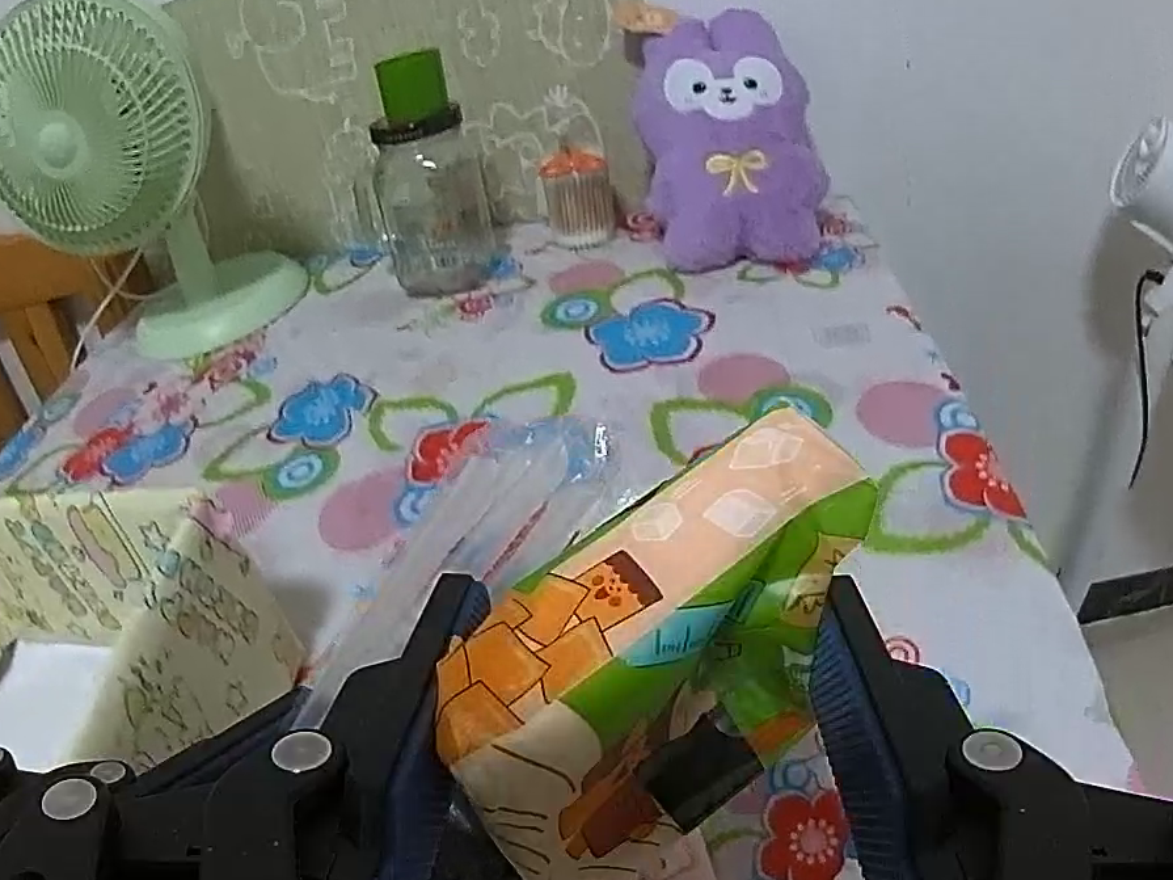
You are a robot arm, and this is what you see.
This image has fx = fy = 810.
Would the claim 'the green desk fan sits to the left of the purple plush bunny from the camera's view' be accurate?
yes
If the image were mirrored left-to-right, which side would the green desk fan be on relative to the purple plush bunny, right or left?
right
